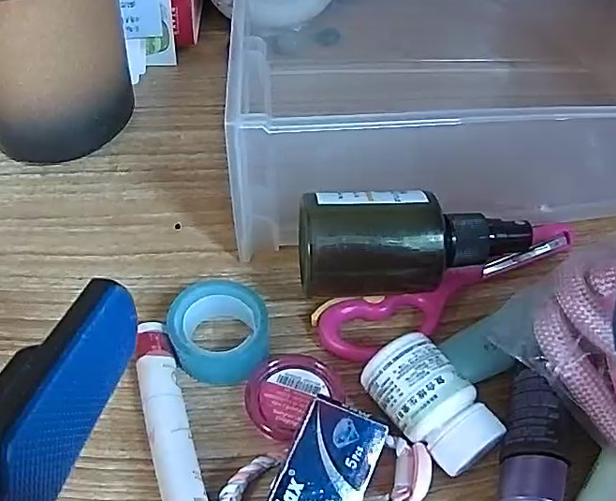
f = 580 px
Query: Compared with the white pill bottle at (432,396), is the blue tape roll at (218,330) closer to the camera?
Result: no
Query: Order the white-and-red tube at (176,438) and the surface at (422,95) by distance to the camera: which is closest?
Result: the white-and-red tube at (176,438)
Query: I'd like the distance from the camera to the surface at (566,423).
Result: approximately 177 mm
Query: Please report the distance between the lens and the dark green spray bottle at (390,242).
Result: approximately 208 mm
Query: Estimate the real-world distance between the white-and-red tube at (176,438) and the blue tape roll at (218,330).
Result: approximately 57 mm
Query: Does the surface at (22,73) fall at a range of less than 100 mm from the camera?
Result: no
